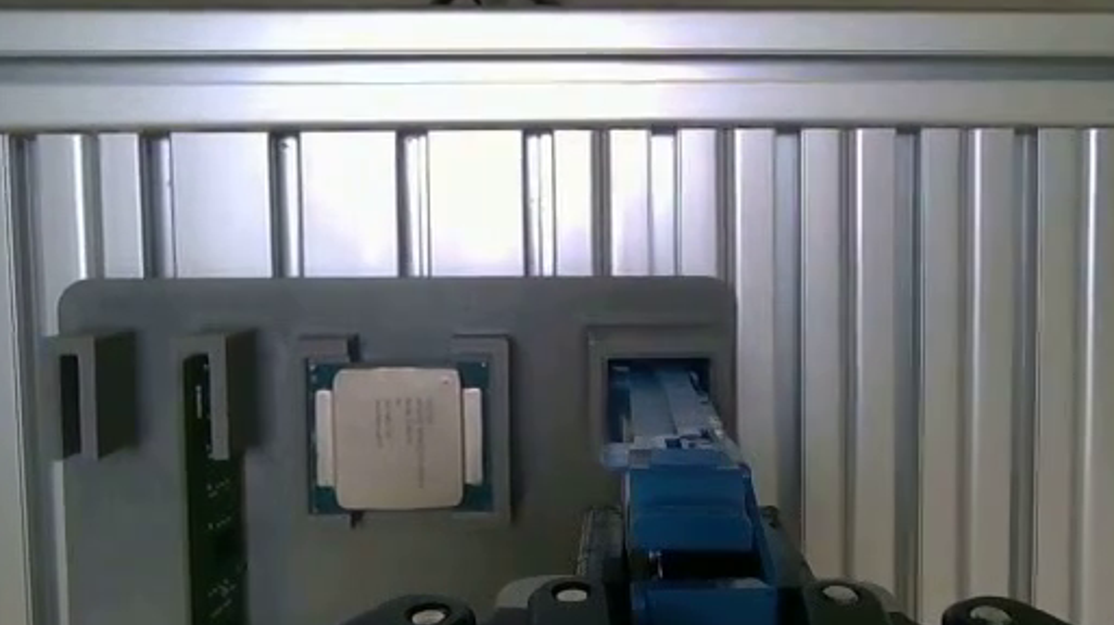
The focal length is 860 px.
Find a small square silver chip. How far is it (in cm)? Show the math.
Location: (398, 437)
Opposite edges: (396, 367), (396, 508)
Size in pixels = 508 - 367 = 141 px
Real size ≈ 4.2 cm
Depth = focal length × real size / size in pixels = 860 × 4.2 / 141 = 25.6 cm
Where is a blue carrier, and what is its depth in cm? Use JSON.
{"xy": [691, 565], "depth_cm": 12.2}
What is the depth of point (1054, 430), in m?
0.287
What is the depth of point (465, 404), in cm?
25.3
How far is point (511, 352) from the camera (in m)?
0.265
